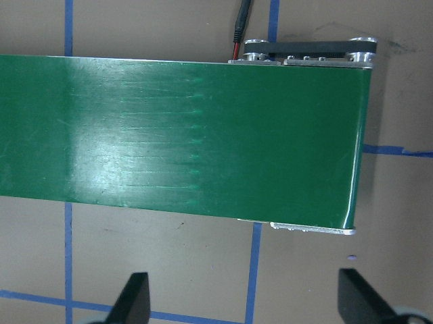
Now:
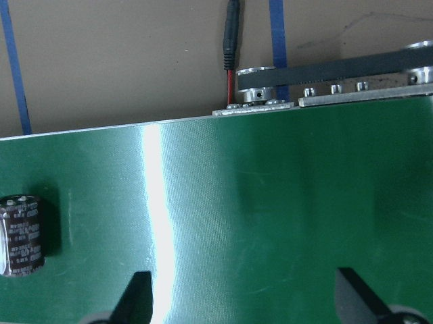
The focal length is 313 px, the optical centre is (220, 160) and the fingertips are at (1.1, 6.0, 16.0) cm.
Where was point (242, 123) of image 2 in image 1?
[247, 70]
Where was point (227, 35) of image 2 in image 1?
[239, 19]
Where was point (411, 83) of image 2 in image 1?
[349, 61]
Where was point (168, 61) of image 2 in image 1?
[193, 29]
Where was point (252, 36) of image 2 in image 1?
[255, 22]
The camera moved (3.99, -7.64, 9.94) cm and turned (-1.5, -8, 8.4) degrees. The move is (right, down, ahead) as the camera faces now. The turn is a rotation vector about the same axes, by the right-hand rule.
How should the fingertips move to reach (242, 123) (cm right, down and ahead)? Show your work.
In image 1: (247, 70)
Lens distortion: small
Without the rotation = (247, 70) rotated by (1.5, 8, -8.4) degrees = (278, 53)
Shift in y = 53 − 123 = -70 px
Pixels from centre = 53 − 160 = -107 px
Depth = (focal length × move down − pixels from centre × move ahead) / shift = (313 × (-7.64) − (-107) × 9.94) / (-70) = (-2391.32 − (-1063.58)) / (-70) = -1327.74 / (-70) = 19.0 cm
Right of the camera = (x − centre x) × depth / focal length = (242 − 220) × 19.0 / 313 = 1.3 cm
Down from the camera = (y − centre y) × depth / focal length = (123 − 160) × 19.0 / 313 = -2.2 cm
Offset = (right, down, depth) − fingertips = (1.3, -2.2, 19.0) − (1.1, 6.0, 16.0) = (0.2, -8.2, 3.0) cm
Between the fingers? no
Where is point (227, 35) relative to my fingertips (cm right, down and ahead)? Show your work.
In image 1: (239, 19)
Lens distortion: small
Without the rotation = (239, 19) rotated by (1.5, 8, -8.4) degrees = (262, 2)
Shift in x = 262 − 227 = 35 px
Pixels from centre = 262 − 220 = 42 px
Depth = (focal length × move right − pixels from centre × move ahead) / shift = (313 × 3.99 − 42 × 9.94) / 35 = (1248.87 − 417.48) / 35 = 831.39 / 35 = 23.8 cm
Right of the camera = (x − centre x) × depth / focal length = (227 − 220) × 23.8 / 313 = 0.5 cm
Down from the camera = (y − centre y) × depth / focal length = (35 − 160) × 23.8 / 313 = -9.5 cm
Offset = (right, down, depth) − fingertips = (0.5, -9.5, 23.8) − (1.1, 6.0, 16.0) = (-0.6, -15.5, 7.8) cm
Between the fingers? no
